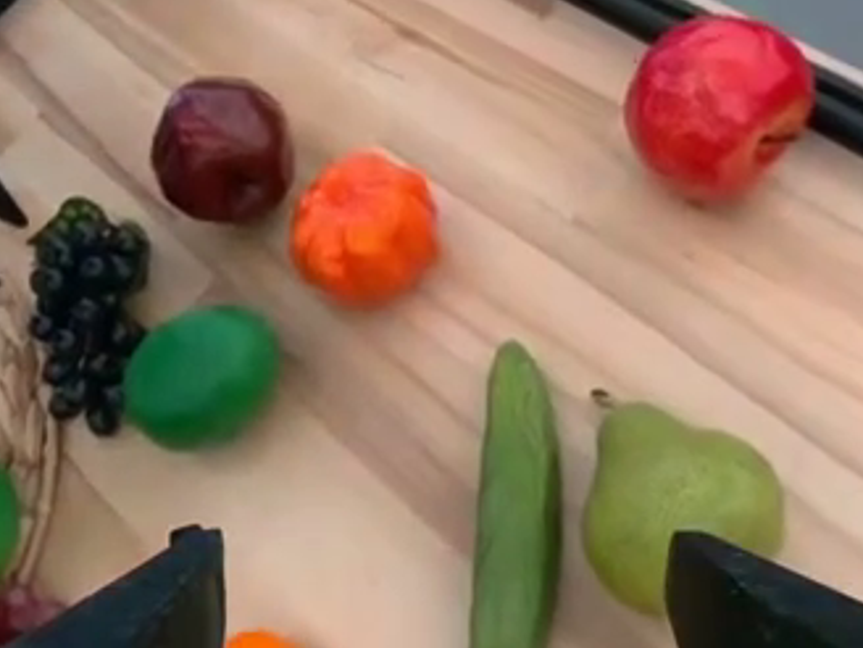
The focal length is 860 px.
1. After a quarter turn clockwise of the image, which of the cucumber or the dark red apple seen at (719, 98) lies closer to the left edge? Answer in JSON.
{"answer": "the cucumber"}
2. If the photo were rotated 180 degrees, would the dark red apple be to the right or left of the cucumber? Answer in JSON.
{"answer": "left"}
3. If the arm adds an item to the right end of the row formed by the cucumber and the pear, which one does it go next to, the cucumber or the pear? Answer in JSON.
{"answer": "the pear"}
4. Suppose I mirror this picture across its vertical axis. Would the dark red apple then appear on the left or right? Answer in JSON.
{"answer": "left"}
5. Swiping the pear away from the gripper: right or left, from the camera's view? Answer in JSON.
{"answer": "right"}
